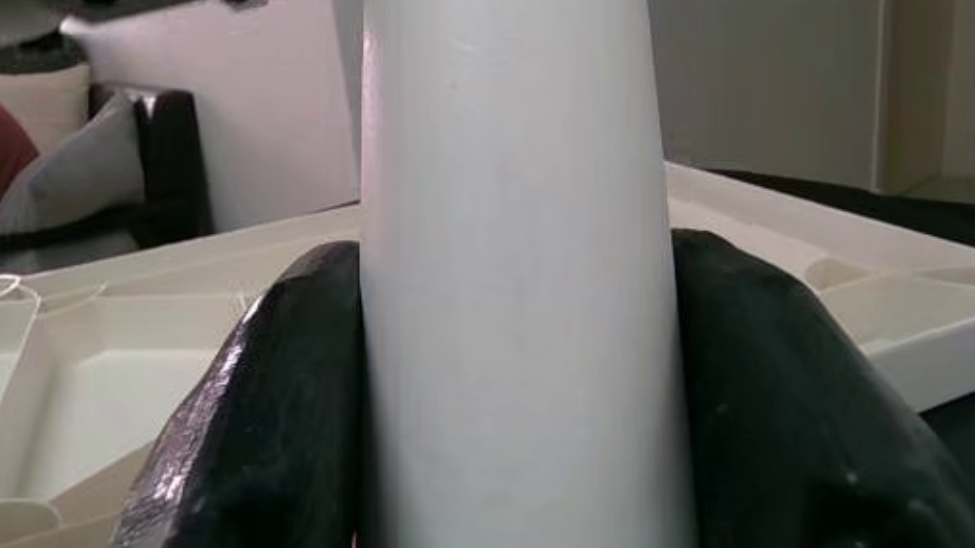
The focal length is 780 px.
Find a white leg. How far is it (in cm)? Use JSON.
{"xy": [527, 541], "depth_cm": 6.7}
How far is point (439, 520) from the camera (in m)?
0.069
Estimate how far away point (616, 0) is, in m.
0.080
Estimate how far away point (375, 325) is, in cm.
7.6
